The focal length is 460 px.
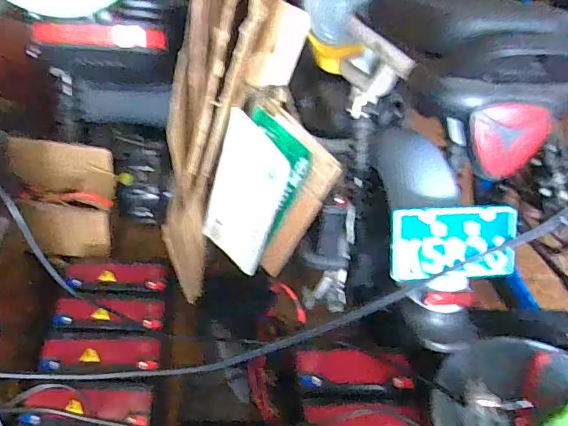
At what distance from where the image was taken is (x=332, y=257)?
29.59 inches

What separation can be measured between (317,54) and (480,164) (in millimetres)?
593

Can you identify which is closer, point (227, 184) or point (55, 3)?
point (55, 3)

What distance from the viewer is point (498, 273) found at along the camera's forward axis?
0.619 m

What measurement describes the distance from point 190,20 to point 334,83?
0.437 metres

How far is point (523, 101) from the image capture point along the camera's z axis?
1.639 ft

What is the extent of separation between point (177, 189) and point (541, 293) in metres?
0.889

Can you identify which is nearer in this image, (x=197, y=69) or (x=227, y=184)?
(x=197, y=69)

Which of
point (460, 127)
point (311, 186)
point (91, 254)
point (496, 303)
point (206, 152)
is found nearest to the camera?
point (460, 127)

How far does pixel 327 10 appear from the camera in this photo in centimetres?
98.5

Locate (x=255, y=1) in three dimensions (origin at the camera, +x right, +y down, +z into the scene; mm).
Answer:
(-31, -216, 497)

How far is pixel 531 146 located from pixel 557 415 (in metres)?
0.309

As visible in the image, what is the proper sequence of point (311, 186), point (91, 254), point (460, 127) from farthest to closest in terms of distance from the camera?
point (91, 254), point (311, 186), point (460, 127)

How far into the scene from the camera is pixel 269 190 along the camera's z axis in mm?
669

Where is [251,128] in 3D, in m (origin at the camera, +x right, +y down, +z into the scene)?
(-0.047, -0.116, 0.654)

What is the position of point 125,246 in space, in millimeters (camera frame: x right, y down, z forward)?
(-335, 71, 948)

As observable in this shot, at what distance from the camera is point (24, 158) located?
774 millimetres

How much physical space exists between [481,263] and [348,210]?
21.1 centimetres

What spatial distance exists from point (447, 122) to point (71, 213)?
2.112 ft

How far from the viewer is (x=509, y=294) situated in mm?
1061

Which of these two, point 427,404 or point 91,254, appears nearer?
point 427,404

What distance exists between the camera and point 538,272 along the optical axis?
1082mm

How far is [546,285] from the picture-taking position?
1.068 m
